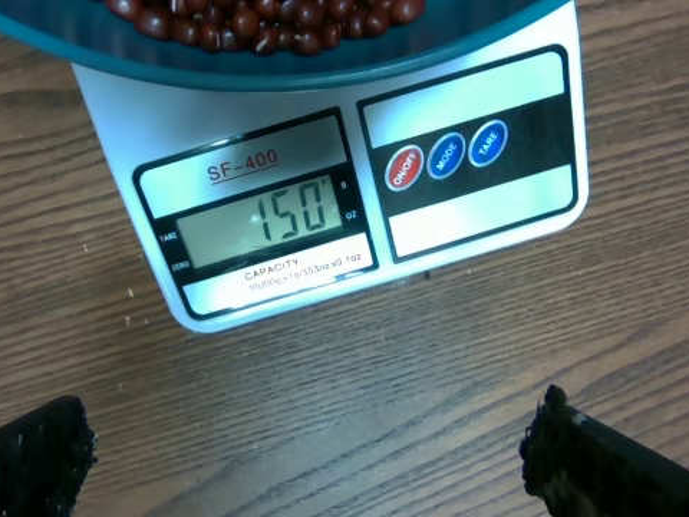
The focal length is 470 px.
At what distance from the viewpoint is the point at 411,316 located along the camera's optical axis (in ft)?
0.612

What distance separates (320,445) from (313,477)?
0.050 ft

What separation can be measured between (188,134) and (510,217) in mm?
112

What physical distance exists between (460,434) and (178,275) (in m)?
0.134

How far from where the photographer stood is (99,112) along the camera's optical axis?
0.449 ft

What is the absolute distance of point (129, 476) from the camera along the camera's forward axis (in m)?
0.187

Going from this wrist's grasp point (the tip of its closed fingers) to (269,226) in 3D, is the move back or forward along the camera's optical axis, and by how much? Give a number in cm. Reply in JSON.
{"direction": "forward", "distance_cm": 6.0}

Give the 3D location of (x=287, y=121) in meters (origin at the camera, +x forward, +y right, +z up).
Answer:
(0.144, -0.018, 0.043)

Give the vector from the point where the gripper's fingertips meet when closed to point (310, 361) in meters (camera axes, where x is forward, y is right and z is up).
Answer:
(0.091, -0.008, -0.007)

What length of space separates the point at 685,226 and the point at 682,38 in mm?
71

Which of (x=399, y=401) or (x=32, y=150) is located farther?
(x=399, y=401)

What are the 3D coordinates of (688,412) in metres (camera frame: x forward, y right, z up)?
(0.212, 0.151, -0.068)

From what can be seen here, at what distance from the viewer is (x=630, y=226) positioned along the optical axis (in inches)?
7.45

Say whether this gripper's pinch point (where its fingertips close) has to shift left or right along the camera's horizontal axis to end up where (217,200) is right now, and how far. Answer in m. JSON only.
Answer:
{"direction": "left", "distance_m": 0.035}

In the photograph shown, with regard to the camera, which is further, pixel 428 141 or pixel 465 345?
pixel 465 345

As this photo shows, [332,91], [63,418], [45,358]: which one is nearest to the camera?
[63,418]

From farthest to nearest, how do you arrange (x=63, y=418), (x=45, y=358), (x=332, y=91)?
(x=45, y=358) → (x=332, y=91) → (x=63, y=418)

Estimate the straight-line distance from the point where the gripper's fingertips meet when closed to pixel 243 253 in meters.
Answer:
0.077

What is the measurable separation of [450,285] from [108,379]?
0.139 m

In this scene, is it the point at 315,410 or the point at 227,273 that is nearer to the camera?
the point at 227,273

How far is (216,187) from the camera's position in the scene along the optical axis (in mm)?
148

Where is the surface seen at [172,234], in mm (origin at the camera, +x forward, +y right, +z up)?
(151, -57, 8)

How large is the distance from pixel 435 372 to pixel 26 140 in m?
0.176

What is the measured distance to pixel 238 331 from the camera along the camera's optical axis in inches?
7.07

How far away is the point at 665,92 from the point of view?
0.179m

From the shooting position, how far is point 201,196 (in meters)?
0.148

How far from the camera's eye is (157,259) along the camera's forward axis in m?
0.153
